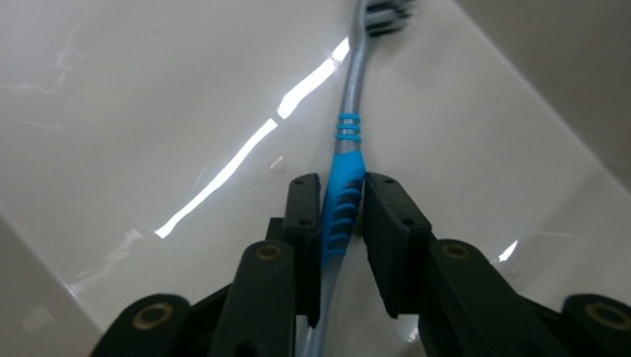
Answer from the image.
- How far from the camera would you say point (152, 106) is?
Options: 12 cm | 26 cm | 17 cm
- 12 cm
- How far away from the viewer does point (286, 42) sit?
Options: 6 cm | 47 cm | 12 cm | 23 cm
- 12 cm
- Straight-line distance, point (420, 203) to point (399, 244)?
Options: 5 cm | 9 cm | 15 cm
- 5 cm
